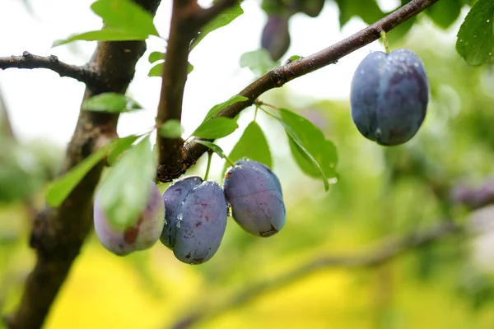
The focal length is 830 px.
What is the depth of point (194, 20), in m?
0.352
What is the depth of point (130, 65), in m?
0.511
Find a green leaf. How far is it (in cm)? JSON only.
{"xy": [102, 36], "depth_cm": 38.5}
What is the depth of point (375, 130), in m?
0.412
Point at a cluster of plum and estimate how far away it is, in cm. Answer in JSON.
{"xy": [201, 213], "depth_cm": 42.8}
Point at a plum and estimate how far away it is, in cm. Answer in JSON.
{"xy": [389, 96], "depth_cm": 40.3}
